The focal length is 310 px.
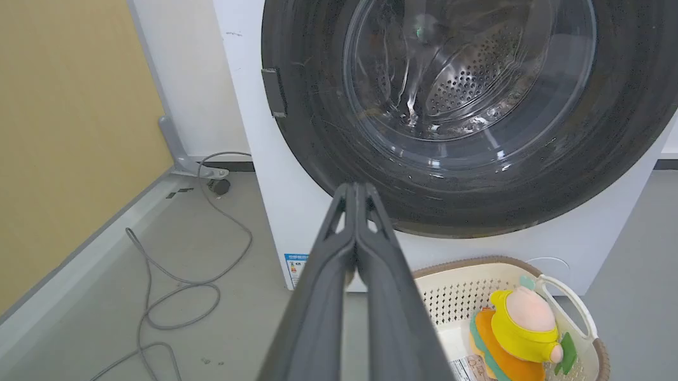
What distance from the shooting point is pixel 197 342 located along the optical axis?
0.655 metres

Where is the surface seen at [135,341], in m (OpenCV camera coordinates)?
(-0.418, 0.310, 0.673)

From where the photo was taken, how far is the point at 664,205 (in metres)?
0.789

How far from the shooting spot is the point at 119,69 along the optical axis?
0.871 metres

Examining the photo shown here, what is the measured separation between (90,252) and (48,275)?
112 millimetres

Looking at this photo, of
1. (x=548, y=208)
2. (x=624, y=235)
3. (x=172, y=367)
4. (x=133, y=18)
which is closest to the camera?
(x=548, y=208)

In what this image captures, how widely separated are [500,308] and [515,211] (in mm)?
176

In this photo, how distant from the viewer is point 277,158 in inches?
19.30

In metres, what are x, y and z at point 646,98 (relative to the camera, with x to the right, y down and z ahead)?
(0.353, -0.105, 0.315)

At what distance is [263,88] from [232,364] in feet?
1.672

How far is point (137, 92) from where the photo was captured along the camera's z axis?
938mm

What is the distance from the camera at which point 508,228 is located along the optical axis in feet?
1.459

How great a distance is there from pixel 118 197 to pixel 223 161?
1.132 feet

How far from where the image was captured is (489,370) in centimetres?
51.0

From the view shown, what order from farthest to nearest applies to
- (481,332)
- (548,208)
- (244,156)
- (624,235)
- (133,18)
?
(244,156), (133,18), (624,235), (481,332), (548,208)

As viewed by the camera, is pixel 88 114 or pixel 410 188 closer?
pixel 410 188

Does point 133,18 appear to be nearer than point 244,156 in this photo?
Yes

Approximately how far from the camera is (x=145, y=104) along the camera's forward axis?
3.191ft

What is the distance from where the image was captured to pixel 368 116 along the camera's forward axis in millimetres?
461

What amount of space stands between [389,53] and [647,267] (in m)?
0.773

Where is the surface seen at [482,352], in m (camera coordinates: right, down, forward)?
(0.244, 0.275, 0.520)

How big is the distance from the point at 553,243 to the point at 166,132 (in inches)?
44.14

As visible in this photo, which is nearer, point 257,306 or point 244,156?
point 257,306
